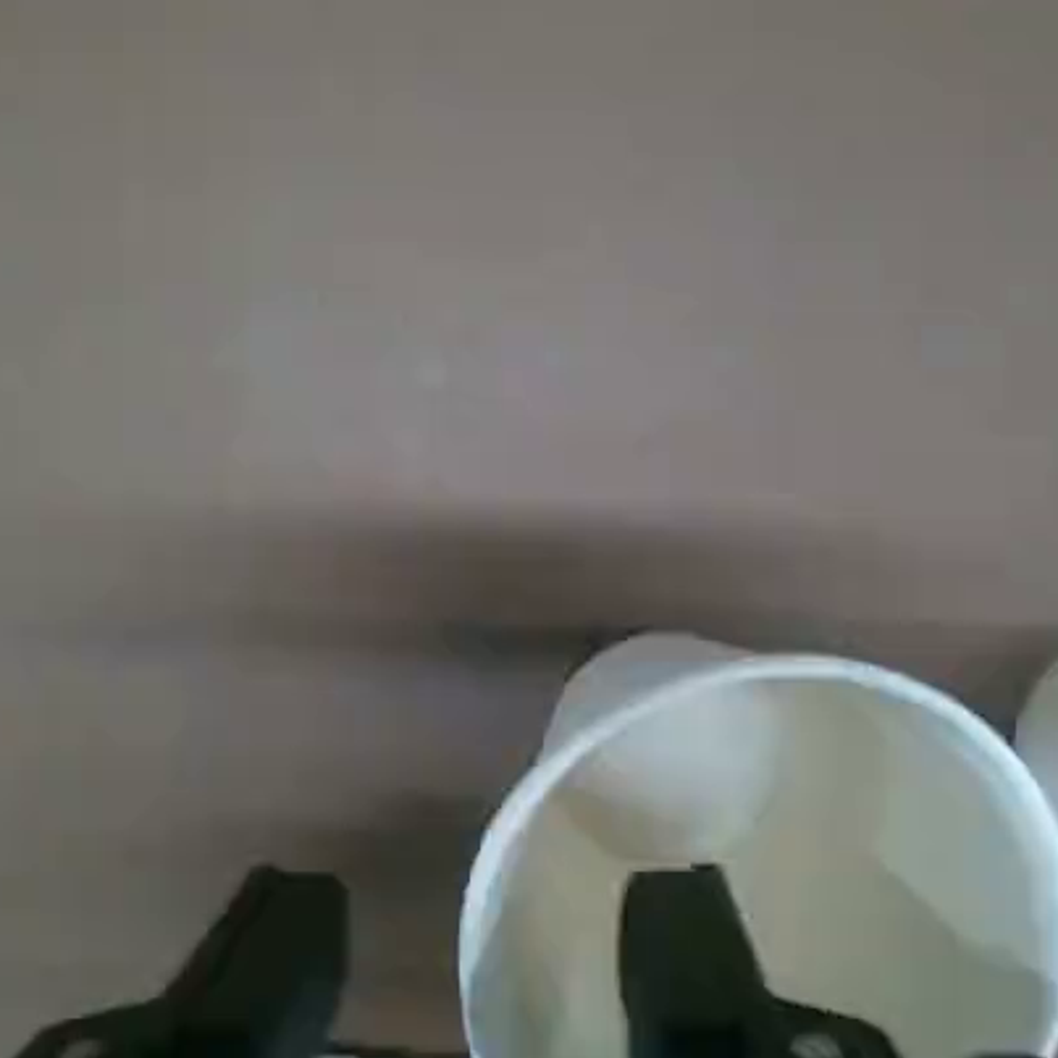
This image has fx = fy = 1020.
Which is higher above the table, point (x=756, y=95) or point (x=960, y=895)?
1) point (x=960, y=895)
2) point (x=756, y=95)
1

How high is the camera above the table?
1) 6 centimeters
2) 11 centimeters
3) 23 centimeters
3

